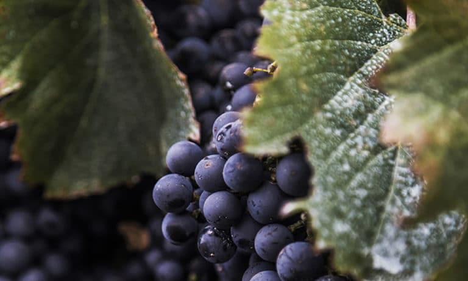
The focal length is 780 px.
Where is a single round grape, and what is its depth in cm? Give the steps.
Location: (245, 233)
Endpoints: (242, 252), (248, 214)
Span in the image = √((248 − 242)² + (252 − 214)²) = 38 px
Real span ≈ 1.3 cm
Distance = focal length × real span ÷ span in the image = 780 × 1.3 ÷ 38 = 26.7 cm
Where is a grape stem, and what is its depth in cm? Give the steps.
Location: (257, 69)
Endpoints: (244, 72), (277, 66)
Span in the image = √((277 − 244)² + (72 − 66)²) = 34 px
Real span ≈ 1.2 cm
Distance = focal length × real span ÷ span in the image = 780 × 1.2 ÷ 34 = 27.5 cm
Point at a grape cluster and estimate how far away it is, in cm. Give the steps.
Location: (239, 208)
Endpoints: (171, 147), (345, 279)
Span in the image = √((345 − 171)² + (279 − 147)²) = 218 px
Real span ≈ 7.5 cm
Distance = focal length × real span ÷ span in the image = 780 × 7.5 ÷ 218 = 26.8 cm
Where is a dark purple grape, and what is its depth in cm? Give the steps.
Location: (294, 175)
Endpoints: (290, 154), (297, 195)
Span in the image = √((297 − 290)² + (195 − 154)²) = 42 px
Real span ≈ 1.3 cm
Distance = focal length × real span ÷ span in the image = 780 × 1.3 ÷ 42 = 24.1 cm
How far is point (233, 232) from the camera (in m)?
0.273
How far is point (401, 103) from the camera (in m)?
0.229
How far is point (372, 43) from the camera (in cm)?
27.0
